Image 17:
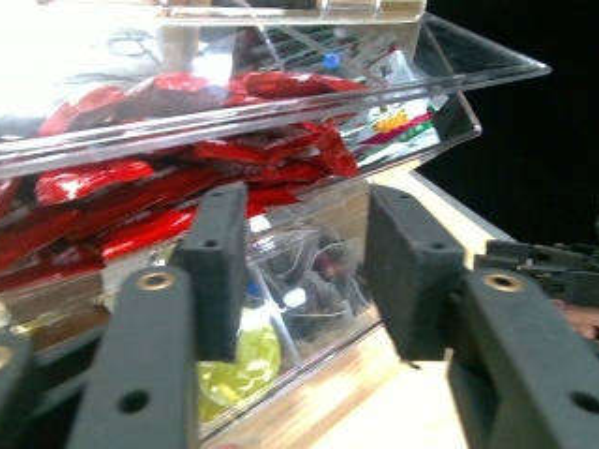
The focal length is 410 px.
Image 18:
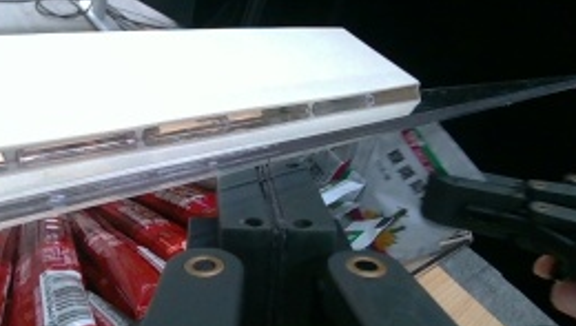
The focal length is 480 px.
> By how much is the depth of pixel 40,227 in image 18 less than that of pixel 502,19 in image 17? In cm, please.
95.6
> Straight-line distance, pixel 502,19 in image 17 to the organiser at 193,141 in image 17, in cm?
127.9
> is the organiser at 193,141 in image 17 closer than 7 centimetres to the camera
no
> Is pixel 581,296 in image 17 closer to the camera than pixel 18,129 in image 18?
no
